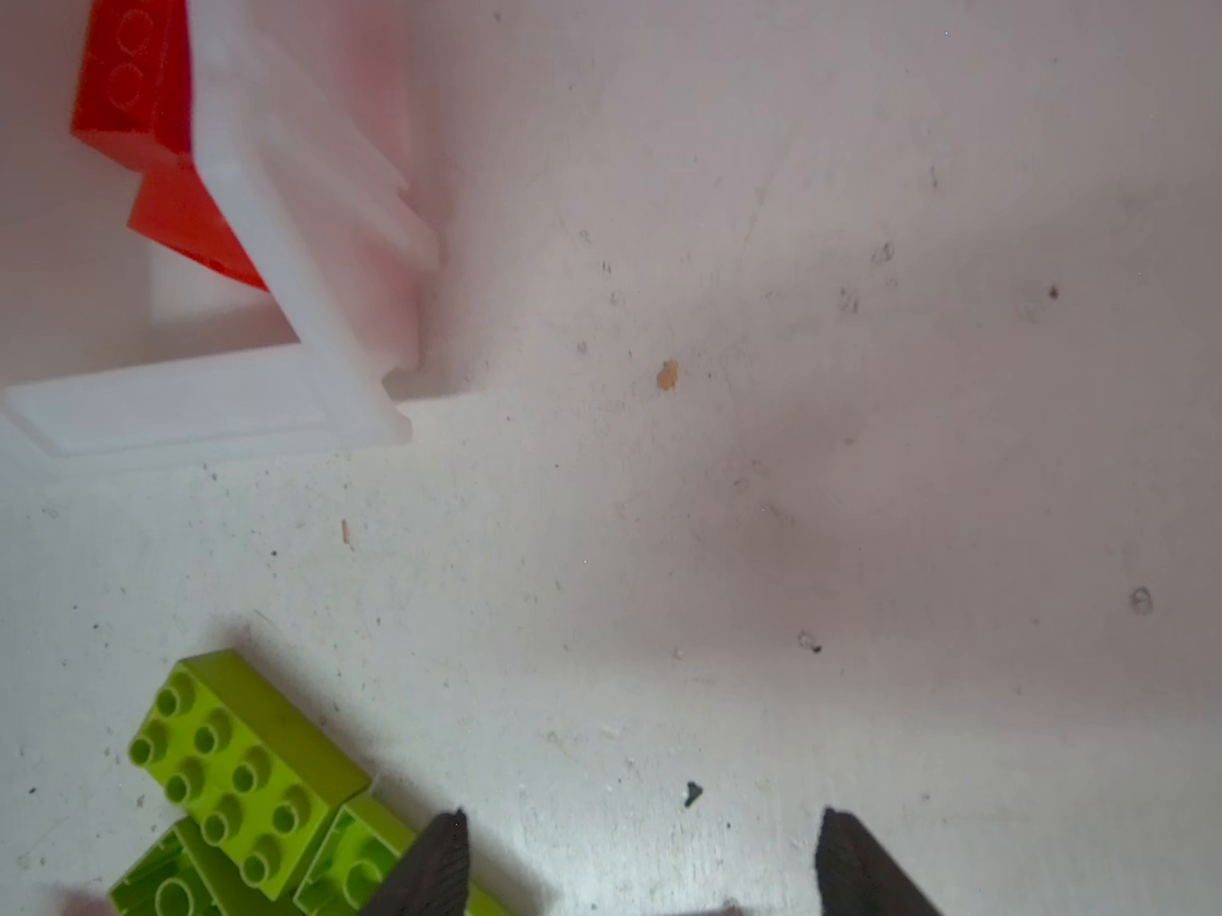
Please, the length of the green lego at (243, 762)? Use a full sentence.
Answer: Based on the photo, the length of the green lego at (243, 762) is estimated at 6.4 cm.
distance camera the green lego at (243, 762)
Use a full sentence.
Answer: In this image, the depth of the green lego at (243, 762) is roughly 16.7 cm.
